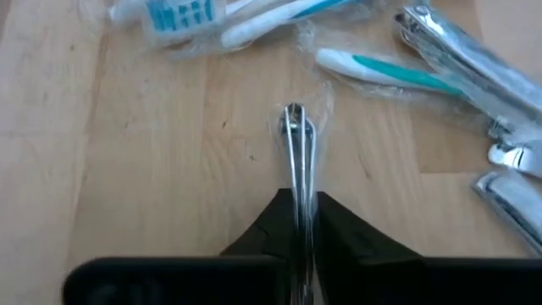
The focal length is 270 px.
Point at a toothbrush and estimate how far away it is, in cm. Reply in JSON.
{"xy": [360, 67], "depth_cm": 12.2}
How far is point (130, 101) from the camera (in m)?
0.116
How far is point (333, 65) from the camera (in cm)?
12.4
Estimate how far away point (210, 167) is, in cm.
11.0
